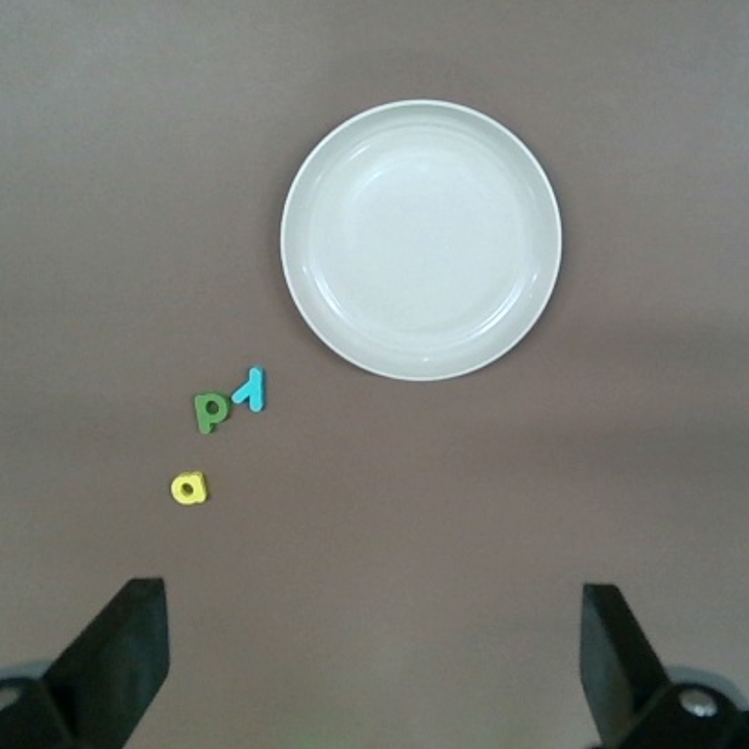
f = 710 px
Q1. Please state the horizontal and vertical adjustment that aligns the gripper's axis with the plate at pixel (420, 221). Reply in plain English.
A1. To center the plate at pixel (420, 221) on the tool axis, the gripper moves 0.9cm right and 10.6cm up.

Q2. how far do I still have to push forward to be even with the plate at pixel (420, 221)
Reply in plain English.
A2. Projected onto the approach axis, the distance from the fingertips to the plate at pixel (420, 221) comes to 36.5cm.

